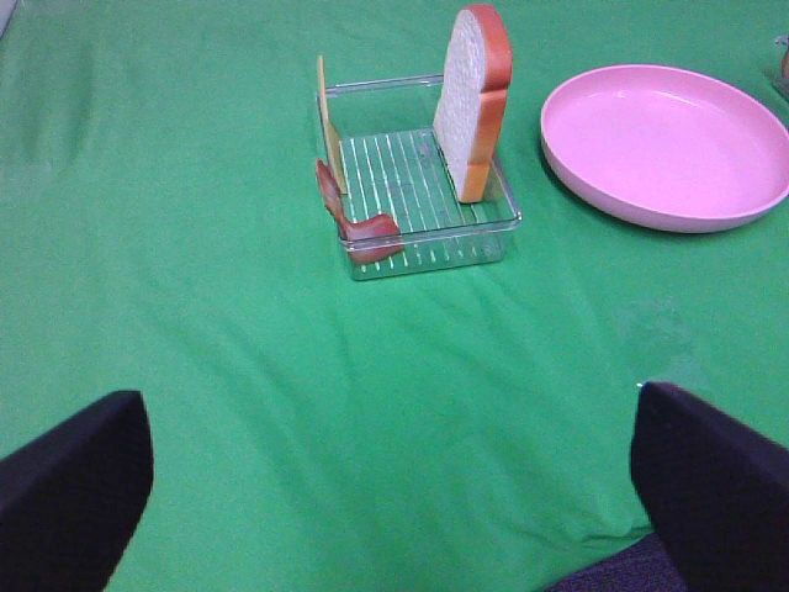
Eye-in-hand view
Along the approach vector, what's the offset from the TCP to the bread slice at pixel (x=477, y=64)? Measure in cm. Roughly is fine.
36 cm

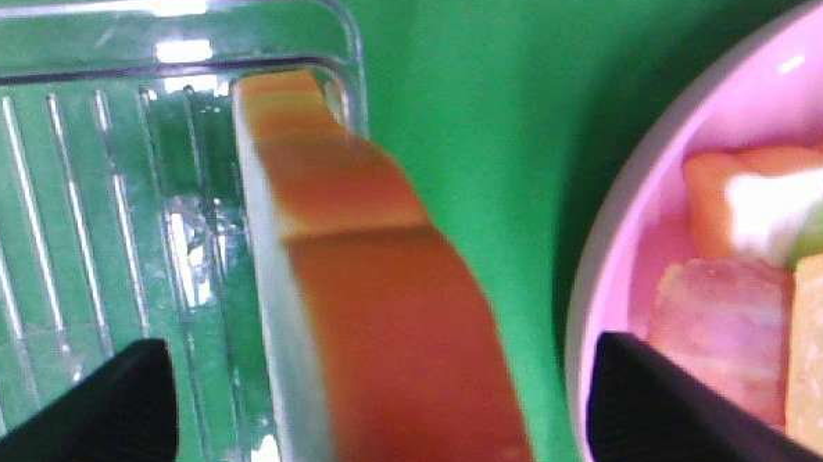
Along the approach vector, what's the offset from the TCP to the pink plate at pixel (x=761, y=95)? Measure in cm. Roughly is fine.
8 cm

